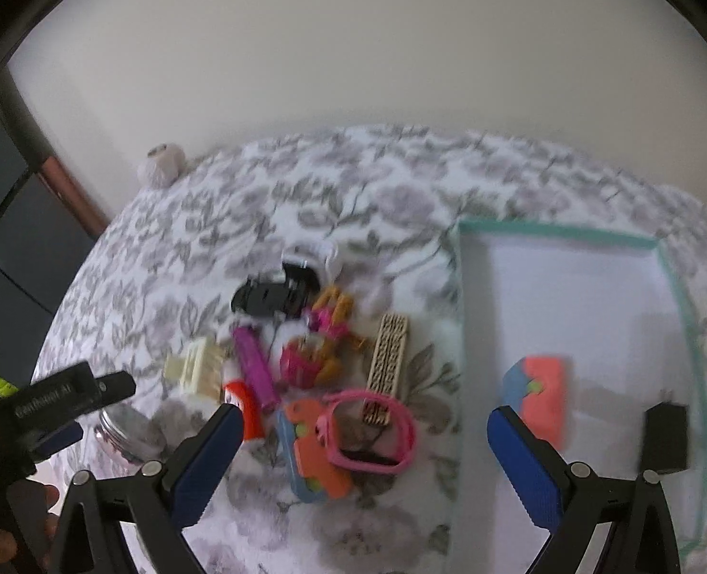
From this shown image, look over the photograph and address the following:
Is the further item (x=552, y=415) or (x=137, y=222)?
(x=137, y=222)

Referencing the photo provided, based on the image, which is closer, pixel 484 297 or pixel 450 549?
pixel 450 549

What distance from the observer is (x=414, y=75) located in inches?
13.94

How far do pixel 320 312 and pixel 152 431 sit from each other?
0.641 feet

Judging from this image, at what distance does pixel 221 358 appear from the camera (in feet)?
0.76

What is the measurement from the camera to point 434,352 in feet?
0.67

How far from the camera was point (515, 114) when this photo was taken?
1.115 ft

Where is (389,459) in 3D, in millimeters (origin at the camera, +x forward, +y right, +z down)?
(158, 22, 106)

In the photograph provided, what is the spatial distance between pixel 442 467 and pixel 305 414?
3.84 inches

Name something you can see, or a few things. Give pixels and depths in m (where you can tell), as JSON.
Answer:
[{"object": "tray", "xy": [554, 232], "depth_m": 0.215}, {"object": "jar", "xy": [128, 427], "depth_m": 0.170}, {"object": "pink watch", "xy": [372, 427], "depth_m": 0.183}, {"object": "orange-and-blue toy", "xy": [309, 456], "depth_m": 0.161}, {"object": "black charger", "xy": [664, 435]}]

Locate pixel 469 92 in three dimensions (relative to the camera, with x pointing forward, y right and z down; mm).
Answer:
(343, 165, -296)

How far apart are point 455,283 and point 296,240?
16.8 cm

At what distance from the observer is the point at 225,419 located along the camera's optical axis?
0.09 meters

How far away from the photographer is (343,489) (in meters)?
0.15

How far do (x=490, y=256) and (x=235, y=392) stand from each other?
0.24 m

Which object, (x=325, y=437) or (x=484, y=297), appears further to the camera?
(x=484, y=297)

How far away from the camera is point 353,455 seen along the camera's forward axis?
0.15 m

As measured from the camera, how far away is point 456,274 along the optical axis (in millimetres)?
238
